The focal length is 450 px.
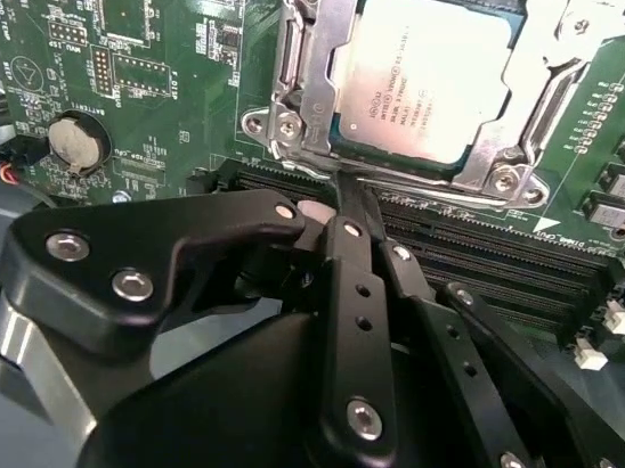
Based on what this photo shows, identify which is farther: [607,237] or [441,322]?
[607,237]

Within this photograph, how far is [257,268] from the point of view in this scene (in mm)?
111

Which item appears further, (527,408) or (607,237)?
(607,237)

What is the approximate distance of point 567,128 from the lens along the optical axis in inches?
5.22

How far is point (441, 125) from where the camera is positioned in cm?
13.2

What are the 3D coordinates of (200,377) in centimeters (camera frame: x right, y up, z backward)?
(-1.7, -2.2, -6.9)

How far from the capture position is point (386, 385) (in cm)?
7.3

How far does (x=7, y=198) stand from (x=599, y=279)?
24.2 cm

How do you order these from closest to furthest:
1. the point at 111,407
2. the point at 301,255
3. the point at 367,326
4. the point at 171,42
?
the point at 111,407 < the point at 367,326 < the point at 301,255 < the point at 171,42

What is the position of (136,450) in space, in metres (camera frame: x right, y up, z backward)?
(-0.021, -0.026, -0.055)

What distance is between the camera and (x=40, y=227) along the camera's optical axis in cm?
7.4

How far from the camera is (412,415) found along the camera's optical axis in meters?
0.080

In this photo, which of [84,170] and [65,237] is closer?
[65,237]

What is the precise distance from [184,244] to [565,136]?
0.116 m

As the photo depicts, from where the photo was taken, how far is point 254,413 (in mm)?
67

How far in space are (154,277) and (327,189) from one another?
9.0 cm

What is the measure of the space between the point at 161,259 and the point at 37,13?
0.119 m

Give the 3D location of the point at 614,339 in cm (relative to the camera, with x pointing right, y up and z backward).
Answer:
(10.4, -3.7, -15.4)

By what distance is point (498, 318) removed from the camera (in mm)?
120

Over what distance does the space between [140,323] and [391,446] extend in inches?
1.62

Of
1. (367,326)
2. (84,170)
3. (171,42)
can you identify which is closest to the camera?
(367,326)

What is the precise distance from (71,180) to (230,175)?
0.253 feet

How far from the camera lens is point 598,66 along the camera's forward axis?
121 millimetres
